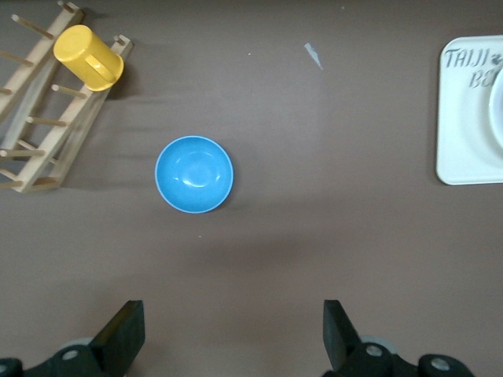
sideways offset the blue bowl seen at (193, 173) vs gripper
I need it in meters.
left: 0.102
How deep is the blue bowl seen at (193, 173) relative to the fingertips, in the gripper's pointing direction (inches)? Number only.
15.9
